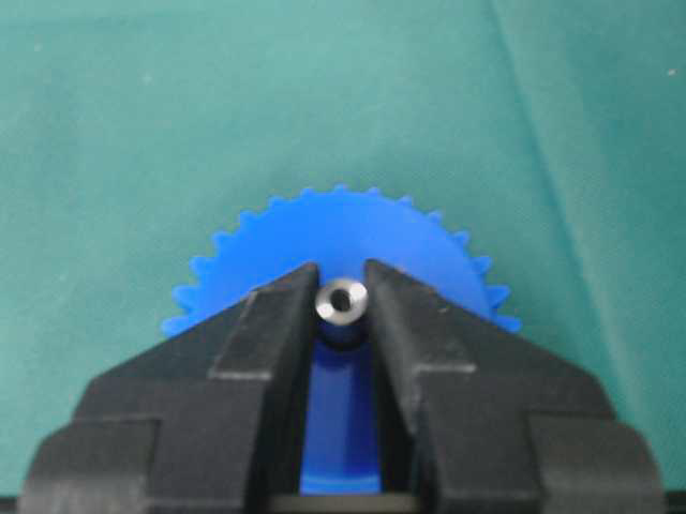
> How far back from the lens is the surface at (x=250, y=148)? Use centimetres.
22.9 centimetres
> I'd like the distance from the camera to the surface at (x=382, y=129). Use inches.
9.1 inches
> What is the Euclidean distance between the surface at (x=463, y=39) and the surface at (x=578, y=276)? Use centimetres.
9.2 centimetres
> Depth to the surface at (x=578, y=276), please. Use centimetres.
21.1 centimetres
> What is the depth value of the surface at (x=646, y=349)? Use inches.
7.9 inches
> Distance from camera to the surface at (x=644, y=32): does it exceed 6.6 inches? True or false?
true
